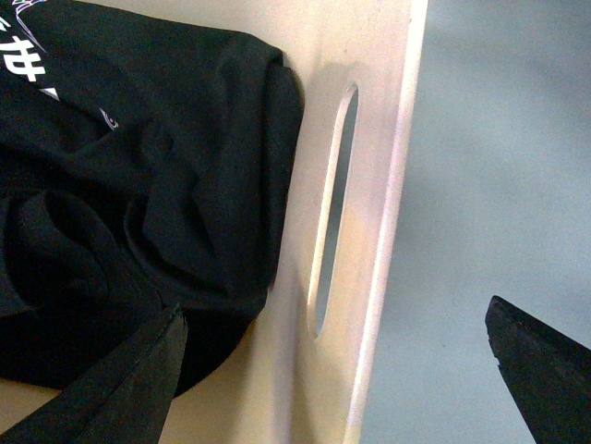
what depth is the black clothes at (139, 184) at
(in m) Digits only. 0.242
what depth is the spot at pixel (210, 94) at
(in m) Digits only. 0.217
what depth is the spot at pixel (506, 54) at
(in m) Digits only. 0.326
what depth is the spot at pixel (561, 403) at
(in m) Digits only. 0.076
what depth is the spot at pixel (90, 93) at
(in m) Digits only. 0.236
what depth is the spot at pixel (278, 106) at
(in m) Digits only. 0.207
